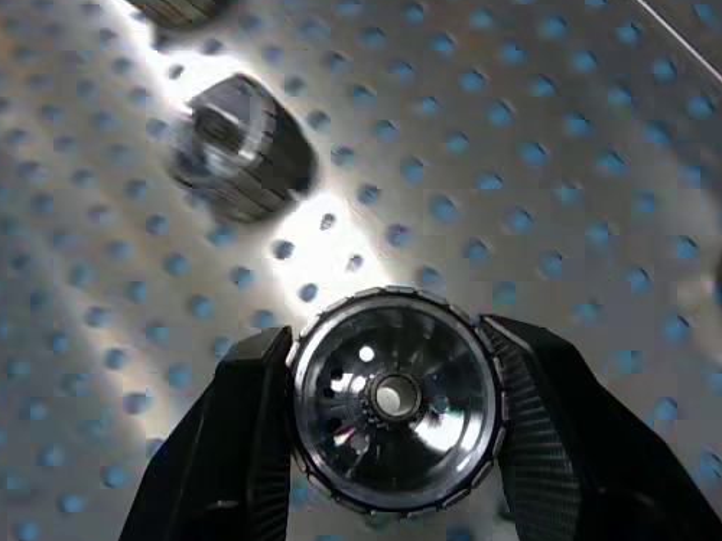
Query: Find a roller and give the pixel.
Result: (x=394, y=401)
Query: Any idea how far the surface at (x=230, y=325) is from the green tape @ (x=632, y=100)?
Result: No green tape visible.
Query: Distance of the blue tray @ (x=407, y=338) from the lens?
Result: No blue tray in this image.
